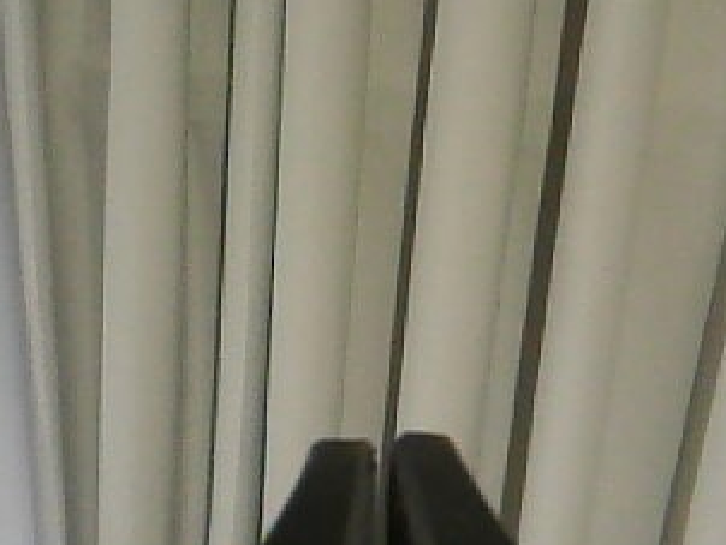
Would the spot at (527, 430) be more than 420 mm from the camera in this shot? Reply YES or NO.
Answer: YES.
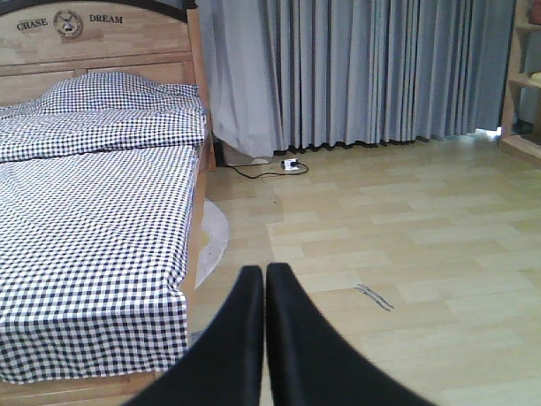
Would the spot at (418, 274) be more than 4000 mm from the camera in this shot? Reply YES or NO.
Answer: NO.
